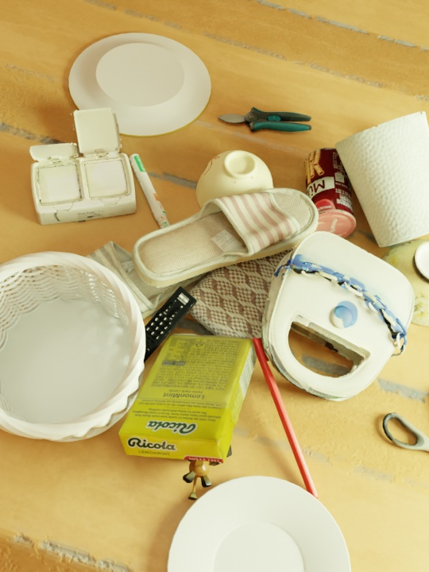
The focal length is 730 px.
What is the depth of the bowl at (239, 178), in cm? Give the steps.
Edge pixels: (196, 191), (270, 171)
Physical size across the view ≈ 11.2 cm
Size in the image = sqrt((270 - 196)^2 + (191 - 171)^2) = 77 px
Depth = focal length * physical size / size in the image = 730 * 11.2 / 77 = 106.2 cm
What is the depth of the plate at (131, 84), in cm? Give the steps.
Edge pixels: (68, 85), (212, 86)
Physical size across the view ≈ 23.2 cm
Size in the image = sqrt((212 - 68)^2 + (86 - 85)^2) = 144 px
Depth = focal length * physical size / size in the image = 730 * 23.2 / 144 = 117.6 cm
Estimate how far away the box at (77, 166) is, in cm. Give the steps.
Edge pixels: (82, 110), (82, 221)
Physical size across the view ≈ 15.9 cm
Size in the image = 221 - 110 = 111 px
Depth = focal length * physical size / size in the image = 730 * 15.9 / 111 = 104.6 cm
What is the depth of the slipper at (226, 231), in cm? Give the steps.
Edge pixels: (134, 263), (316, 207)
Physical size across the view ≈ 25.4 cm
Size in the image = sqrt((316 - 134)^2 + (263 - 207)^2) = 190 px
Depth = focal length * physical size / size in the image = 730 * 25.4 / 190 = 97.6 cm
